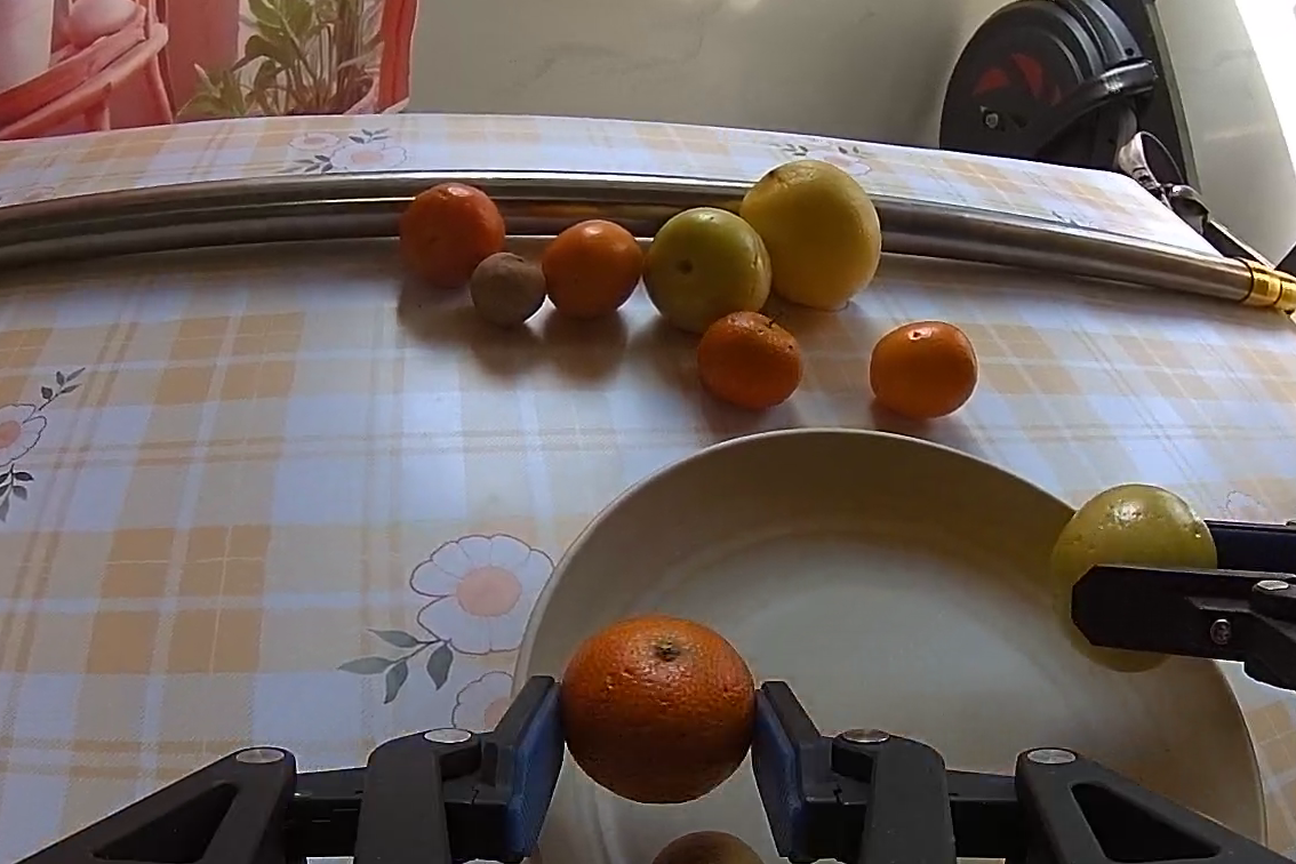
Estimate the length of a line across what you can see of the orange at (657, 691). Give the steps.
Physical span ≈ 3.2 cm
Edges: (657, 615), (657, 802)
Span in pixels = 802 − 615 = 187 px
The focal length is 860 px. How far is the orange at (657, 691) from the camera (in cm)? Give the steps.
Distance from the camera = focal length × physical span / span in pixels = 860 × 3.2 / 187 = 14.7 cm
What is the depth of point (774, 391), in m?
0.277
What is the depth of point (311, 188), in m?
0.302
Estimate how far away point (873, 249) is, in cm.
31.5
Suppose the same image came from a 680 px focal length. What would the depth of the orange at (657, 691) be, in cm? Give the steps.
Distance from the camera = focal length × physical span / span in pixels = 680 × 3.2 / 187 = 11.6 cm
